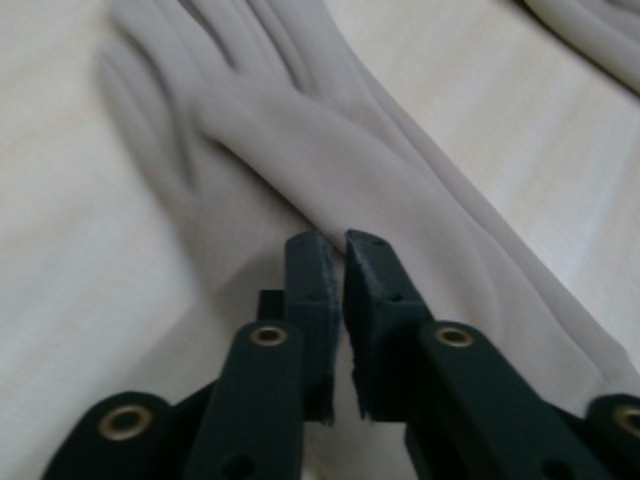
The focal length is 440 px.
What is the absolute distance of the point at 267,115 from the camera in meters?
0.13

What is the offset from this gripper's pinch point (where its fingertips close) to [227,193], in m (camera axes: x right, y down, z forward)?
(-0.028, -0.020, 0.002)

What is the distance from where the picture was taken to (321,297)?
0.08 m

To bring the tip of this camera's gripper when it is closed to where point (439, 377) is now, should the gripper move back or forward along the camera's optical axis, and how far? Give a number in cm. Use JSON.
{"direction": "back", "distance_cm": 5.0}

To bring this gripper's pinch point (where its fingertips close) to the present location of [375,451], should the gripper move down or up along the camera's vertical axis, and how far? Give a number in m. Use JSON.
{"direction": "down", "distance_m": 0.038}

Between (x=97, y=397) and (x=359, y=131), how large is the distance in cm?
10.4

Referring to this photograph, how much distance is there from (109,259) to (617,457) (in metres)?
0.12

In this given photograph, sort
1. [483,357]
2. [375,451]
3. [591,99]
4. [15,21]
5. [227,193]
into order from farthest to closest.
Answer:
1. [591,99]
2. [15,21]
3. [227,193]
4. [375,451]
5. [483,357]

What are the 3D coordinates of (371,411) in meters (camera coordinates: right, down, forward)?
(0.009, 0.031, 0.079)

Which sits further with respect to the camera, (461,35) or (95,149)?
(461,35)

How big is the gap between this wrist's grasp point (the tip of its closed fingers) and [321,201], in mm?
19

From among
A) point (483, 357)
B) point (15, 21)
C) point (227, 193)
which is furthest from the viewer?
point (15, 21)

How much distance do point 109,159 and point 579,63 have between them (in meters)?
0.19

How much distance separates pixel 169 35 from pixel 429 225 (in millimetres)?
103

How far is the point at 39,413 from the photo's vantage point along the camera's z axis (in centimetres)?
10.3

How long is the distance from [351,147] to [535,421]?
92 millimetres

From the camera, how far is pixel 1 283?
111 millimetres

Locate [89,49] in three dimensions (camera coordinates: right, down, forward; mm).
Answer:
(-79, -65, 143)

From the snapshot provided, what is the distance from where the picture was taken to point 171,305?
119mm

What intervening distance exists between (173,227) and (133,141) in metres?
0.03

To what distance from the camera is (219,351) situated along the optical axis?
0.12 meters

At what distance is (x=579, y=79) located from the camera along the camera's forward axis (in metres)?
0.18

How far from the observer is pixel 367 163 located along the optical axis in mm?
128

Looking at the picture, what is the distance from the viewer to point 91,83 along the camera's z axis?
5.46 inches

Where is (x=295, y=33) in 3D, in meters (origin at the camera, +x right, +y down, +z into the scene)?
(-0.009, -0.074, 0.154)

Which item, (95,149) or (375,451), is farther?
(95,149)

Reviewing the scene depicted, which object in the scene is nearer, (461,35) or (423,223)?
(423,223)
